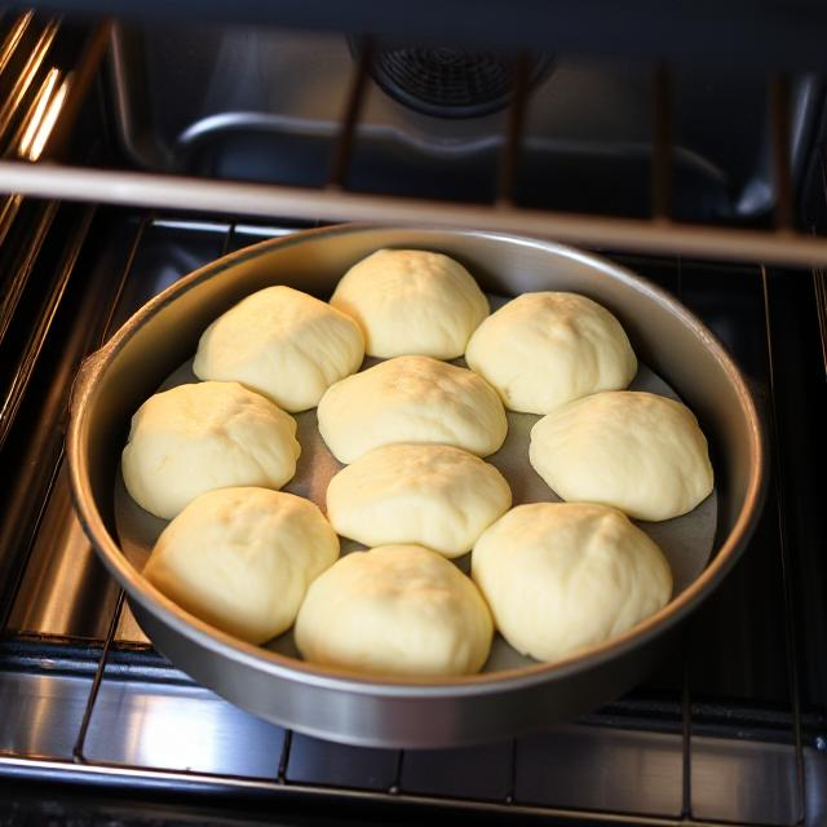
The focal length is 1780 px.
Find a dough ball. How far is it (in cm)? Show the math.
Location: (569, 575)
Edges: (473, 575), (669, 575)
Apparent span = 669 − 473 = 196 px
Real span ≈ 7.1 cm
Depth = focal length × real span / apparent span = 1780 × 7.1 / 196 = 64.5 cm
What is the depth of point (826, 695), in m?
0.687
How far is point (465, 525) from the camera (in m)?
0.669
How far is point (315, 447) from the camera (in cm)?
72.0
